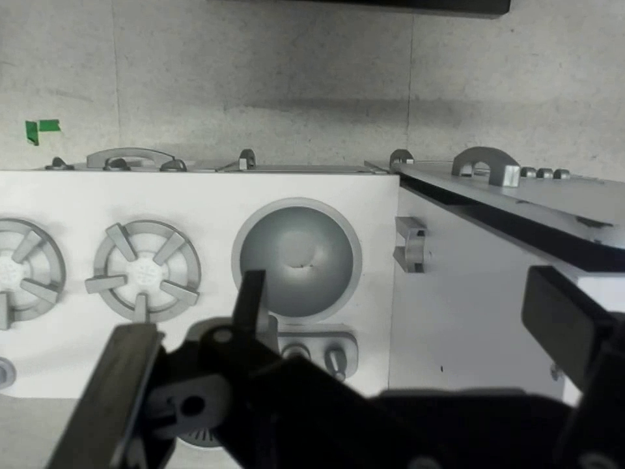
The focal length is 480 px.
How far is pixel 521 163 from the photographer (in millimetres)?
1056

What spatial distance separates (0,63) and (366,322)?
94.1 cm

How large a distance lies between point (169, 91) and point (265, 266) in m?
0.577

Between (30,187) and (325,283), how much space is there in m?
0.387

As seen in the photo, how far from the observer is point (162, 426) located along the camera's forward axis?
4.29 inches

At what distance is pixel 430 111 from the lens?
1036 millimetres

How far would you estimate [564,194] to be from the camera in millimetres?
331

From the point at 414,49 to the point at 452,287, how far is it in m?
0.769

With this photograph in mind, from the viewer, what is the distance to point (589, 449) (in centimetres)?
7.1

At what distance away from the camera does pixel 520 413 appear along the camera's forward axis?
0.091 meters

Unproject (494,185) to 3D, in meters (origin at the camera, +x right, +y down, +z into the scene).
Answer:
(0.145, -0.039, 0.382)

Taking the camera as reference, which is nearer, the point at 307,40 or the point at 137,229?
the point at 137,229

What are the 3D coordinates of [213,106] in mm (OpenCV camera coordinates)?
(-211, -274, 1024)

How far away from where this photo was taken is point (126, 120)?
1.026m

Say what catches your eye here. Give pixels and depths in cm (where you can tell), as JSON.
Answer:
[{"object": "handle", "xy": [510, 176], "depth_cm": 37.2}, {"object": "door", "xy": [586, 202]}]

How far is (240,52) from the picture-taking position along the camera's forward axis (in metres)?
1.004

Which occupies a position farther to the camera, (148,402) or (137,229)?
(137,229)

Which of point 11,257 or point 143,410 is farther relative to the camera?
point 11,257
